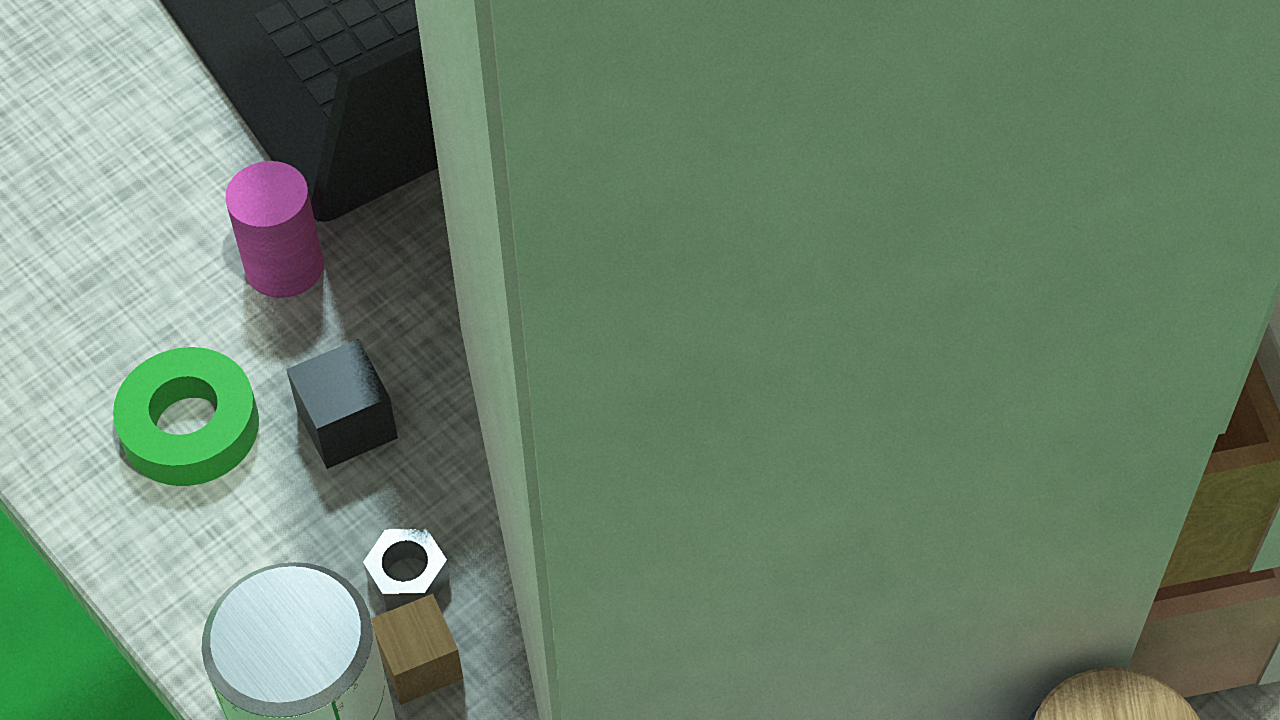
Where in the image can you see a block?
(417, 649)

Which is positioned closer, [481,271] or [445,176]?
[481,271]

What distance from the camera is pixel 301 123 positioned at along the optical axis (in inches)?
45.35

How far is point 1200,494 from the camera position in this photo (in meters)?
0.816

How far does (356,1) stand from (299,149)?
0.100 meters

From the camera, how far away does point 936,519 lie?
758 millimetres

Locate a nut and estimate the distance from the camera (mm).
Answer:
(402, 549), 1021 mm

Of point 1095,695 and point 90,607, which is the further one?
point 90,607

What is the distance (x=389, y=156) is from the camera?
107.8 centimetres

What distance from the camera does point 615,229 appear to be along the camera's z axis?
0.584 metres

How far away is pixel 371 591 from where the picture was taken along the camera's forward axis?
1020mm

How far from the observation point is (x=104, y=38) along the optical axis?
47.26 inches

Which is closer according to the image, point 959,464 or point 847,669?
point 959,464

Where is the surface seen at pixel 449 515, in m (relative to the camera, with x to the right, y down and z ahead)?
(-0.087, 0.071, 1.041)

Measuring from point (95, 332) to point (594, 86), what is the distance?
61.9 centimetres

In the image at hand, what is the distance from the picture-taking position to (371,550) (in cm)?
101.2

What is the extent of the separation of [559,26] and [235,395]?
57.3 centimetres

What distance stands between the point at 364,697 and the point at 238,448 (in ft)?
0.667

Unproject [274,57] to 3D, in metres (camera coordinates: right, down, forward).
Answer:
(-0.190, -0.157, 1.176)
